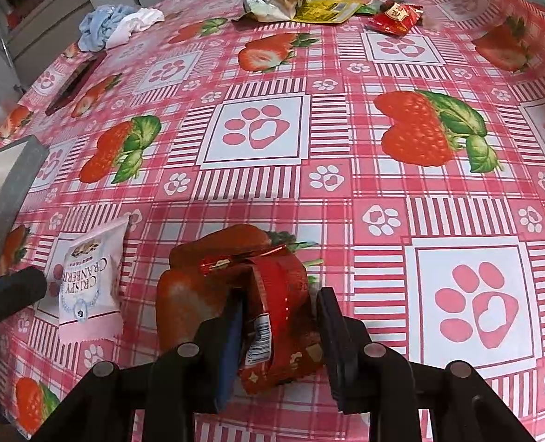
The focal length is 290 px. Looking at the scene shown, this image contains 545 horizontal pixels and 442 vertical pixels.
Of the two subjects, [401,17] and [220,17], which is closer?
[401,17]

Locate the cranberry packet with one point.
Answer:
(92, 276)

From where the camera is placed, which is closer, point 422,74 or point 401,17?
point 422,74

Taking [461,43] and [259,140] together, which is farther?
[461,43]

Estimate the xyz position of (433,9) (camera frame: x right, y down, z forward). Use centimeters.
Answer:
(21.7, -29.2, 26.5)

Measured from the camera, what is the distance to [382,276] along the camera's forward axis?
0.126 meters

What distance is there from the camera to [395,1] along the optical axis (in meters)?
0.274

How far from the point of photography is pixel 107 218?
18.4cm

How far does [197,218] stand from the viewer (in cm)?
16.5

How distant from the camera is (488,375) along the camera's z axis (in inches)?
3.51

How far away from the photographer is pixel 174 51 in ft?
1.021

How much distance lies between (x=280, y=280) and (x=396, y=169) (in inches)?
3.87

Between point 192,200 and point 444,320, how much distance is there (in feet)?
0.507

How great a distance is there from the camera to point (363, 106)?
0.184 metres

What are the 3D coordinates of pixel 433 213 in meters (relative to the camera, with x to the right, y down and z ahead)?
(0.085, -0.004, 0.136)

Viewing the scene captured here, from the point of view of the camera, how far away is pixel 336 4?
0.282 m

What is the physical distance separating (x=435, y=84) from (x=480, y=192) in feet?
0.353

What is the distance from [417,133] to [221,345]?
0.168 metres
